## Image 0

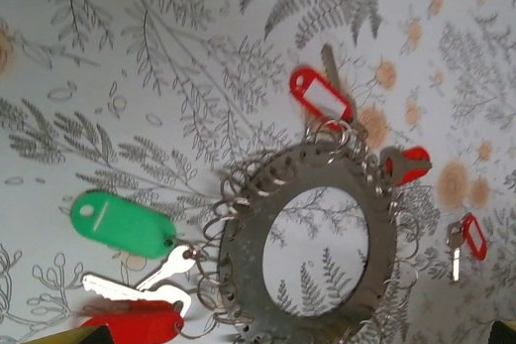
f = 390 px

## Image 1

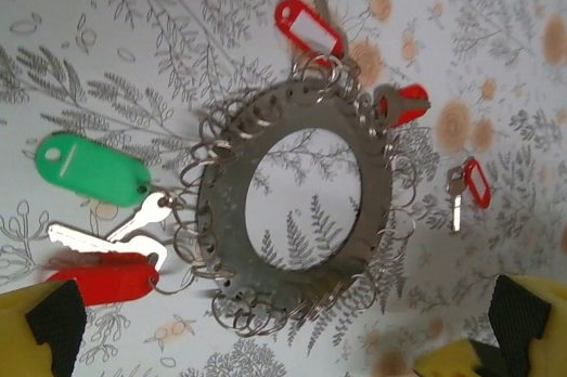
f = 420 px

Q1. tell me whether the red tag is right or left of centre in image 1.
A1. Left

